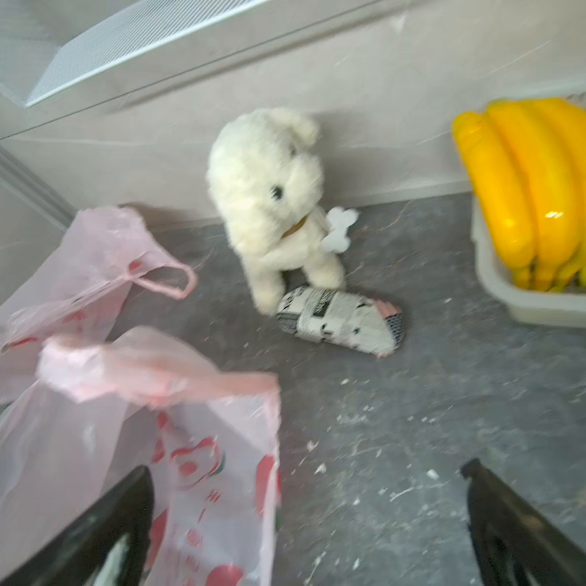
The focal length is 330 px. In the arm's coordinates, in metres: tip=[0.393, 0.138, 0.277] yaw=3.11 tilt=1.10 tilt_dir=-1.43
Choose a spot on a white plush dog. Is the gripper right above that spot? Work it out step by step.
White plush dog: pixel (266, 174)
Going straight down, the gripper lands at: (405, 522)
Offset right in the picture ≈ -0.071 m
Offset up in the picture ≈ 0.241 m
Picture right, in the arm's axes = (cos(yaw), sin(yaw)) = (cos(3.11), sin(3.11)) = (-1.000, 0.032)
Picture up, in the arm's axes = (-sin(yaw), cos(yaw)) = (-0.032, -1.000)
Move = offset right × picture right + offset up × picture up = -0.071 × (-1.000, 0.032) + 0.241 × (-0.032, -1.000) = (0.063, -0.243) m
Goal = tip + move = (0.393, 0.138) + (0.063, -0.243) = (0.456, -0.105) m
Length of the move = √(0.063² + (-0.243)²) = 0.251 m
Lined up (within 0.02 m)? 0.251 ≥ 0.02, so no
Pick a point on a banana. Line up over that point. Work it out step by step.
Banana: pixel (533, 145)
Going straight down, the gripper lands at: (405, 522)
Offset right in the picture ≈ 0.154 m
Offset up in the picture ≈ 0.241 m
Picture right, in the arm's axes = (cos(yaw), sin(yaw)) = (cos(3.11), sin(3.11)) = (-1.000, 0.032)
Picture up, in the arm's axes = (-sin(yaw), cos(yaw)) = (-0.032, -1.000)
Move = offset right × picture right + offset up × picture up = 0.154 × (-1.000, 0.032) + 0.241 × (-0.032, -1.000) = (-0.162, -0.236) m
Goal = tip + move = (0.393, 0.138) + (-0.162, -0.236) = (0.231, -0.098) m
Length of the move = √((-0.162)² + (-0.236)²) = 0.286 m
Lined up to begin with (within 0.02 m)? 0.286 ≥ 0.02, so no
